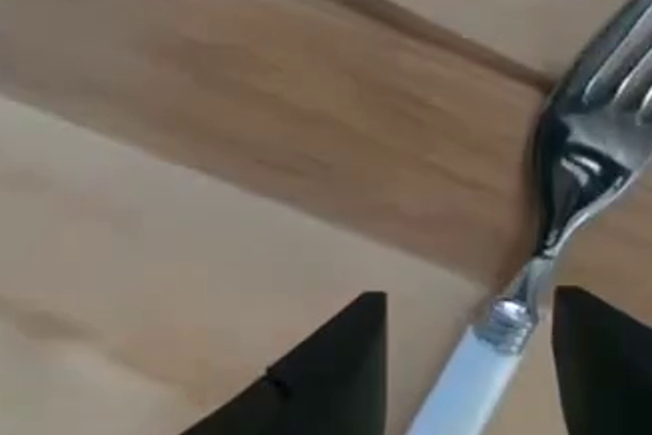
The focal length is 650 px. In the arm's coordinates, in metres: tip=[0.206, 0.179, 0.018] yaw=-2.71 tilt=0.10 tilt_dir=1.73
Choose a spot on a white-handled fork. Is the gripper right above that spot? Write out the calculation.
White-handled fork: pixel (599, 196)
Going straight down, the gripper lands at: (465, 243)
Offset right in the image: about 0.025 m
Offset up in the image: about 0.012 m
Image right, in the arm's axes = (cos(yaw), sin(yaw)) = (cos(-2.71), sin(-2.71)) = (-0.908, -0.418)
Image up, in the arm's axes = (-sin(yaw), cos(yaw)) = (0.418, -0.908)
Move = offset right * image right + offset up * image up = 0.025 * (-0.908, -0.418) + 0.012 * (0.418, -0.908) = (-0.018, -0.021) m
Target = tip + move = (0.206, 0.179) + (-0.018, -0.021) = (0.188, 0.158) m
Length of the move = sqrt((-0.018)^2 + (-0.021)^2) = 0.028 m
Lined up (within 0.02 m)? 0.028 >= 0.02, so no
